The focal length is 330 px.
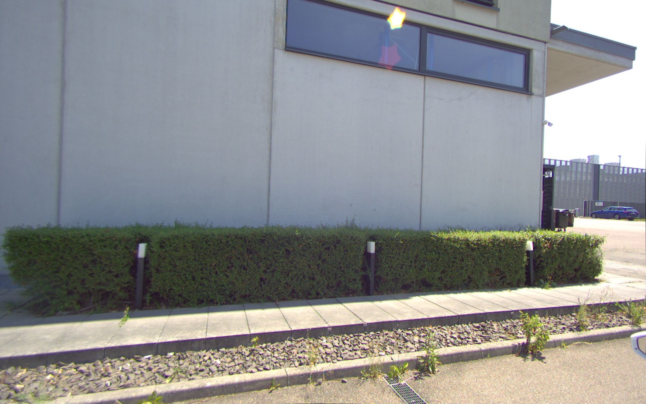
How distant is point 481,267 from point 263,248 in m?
3.44

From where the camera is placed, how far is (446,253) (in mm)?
5057

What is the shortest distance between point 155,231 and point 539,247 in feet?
19.9

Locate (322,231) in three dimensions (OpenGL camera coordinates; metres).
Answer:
(-0.05, -0.38, -4.96)

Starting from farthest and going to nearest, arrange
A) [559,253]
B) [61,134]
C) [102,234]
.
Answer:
1. [559,253]
2. [61,134]
3. [102,234]

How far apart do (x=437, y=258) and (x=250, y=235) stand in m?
2.81

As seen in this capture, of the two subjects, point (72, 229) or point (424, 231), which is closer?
point (72, 229)

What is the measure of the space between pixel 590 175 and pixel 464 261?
71.2 meters

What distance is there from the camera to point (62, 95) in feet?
14.8

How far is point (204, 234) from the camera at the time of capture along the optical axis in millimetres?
4010

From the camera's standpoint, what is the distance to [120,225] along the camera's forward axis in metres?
4.73

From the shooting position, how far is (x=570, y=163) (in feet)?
187

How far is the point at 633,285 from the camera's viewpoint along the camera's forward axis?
565cm

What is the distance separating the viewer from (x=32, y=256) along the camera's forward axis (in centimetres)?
347

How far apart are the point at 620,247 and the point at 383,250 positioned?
11.4 m

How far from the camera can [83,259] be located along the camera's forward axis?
3.57 meters

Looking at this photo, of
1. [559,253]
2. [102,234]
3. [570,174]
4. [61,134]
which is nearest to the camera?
[102,234]

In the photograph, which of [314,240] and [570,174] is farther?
[570,174]

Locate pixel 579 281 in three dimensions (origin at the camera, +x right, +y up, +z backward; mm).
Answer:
(4564, -1340, -5958)

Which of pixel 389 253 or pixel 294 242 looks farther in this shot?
pixel 389 253

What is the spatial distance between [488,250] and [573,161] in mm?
66388

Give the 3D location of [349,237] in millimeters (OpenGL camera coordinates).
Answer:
(324, -444, -4568)

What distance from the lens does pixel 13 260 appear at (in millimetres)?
3379
